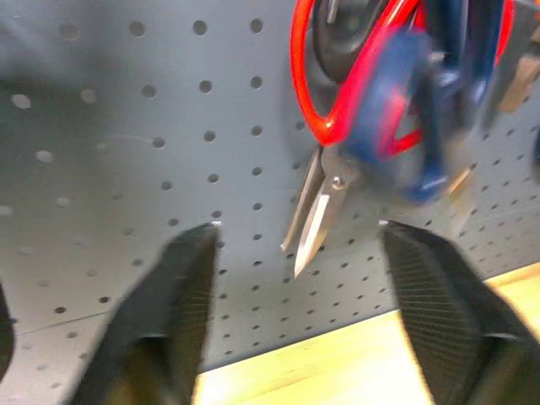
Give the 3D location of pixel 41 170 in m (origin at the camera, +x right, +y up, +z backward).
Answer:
(-0.107, 0.016, -0.155)

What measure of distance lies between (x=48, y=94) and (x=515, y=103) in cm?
26.9

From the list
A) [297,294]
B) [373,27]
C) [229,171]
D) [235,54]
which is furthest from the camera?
[297,294]

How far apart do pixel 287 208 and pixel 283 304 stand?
10.1 centimetres

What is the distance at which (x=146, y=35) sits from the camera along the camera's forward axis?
0.454 ft

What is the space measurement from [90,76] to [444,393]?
163 millimetres

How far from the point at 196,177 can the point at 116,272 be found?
0.082m

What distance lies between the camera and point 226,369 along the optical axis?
0.919ft

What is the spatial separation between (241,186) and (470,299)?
0.479 feet

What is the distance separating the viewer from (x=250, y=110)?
0.171 m

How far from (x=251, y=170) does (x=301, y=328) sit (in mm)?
179

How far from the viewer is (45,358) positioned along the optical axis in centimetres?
23.0

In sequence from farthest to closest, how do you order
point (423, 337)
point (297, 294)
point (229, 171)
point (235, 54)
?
point (297, 294) > point (229, 171) > point (235, 54) > point (423, 337)

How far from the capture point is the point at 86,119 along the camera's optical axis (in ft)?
0.488

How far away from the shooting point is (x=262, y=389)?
268 mm

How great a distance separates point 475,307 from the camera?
63mm

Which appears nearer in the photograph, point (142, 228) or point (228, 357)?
point (142, 228)

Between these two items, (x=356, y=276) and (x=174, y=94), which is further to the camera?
(x=356, y=276)

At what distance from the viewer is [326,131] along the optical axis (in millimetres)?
149

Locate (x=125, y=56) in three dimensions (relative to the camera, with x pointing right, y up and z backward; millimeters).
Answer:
(-61, 62, -140)

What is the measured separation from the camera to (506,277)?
1.212 feet

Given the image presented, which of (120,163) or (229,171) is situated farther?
(229,171)

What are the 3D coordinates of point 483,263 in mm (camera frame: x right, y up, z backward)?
(224, -63, -346)
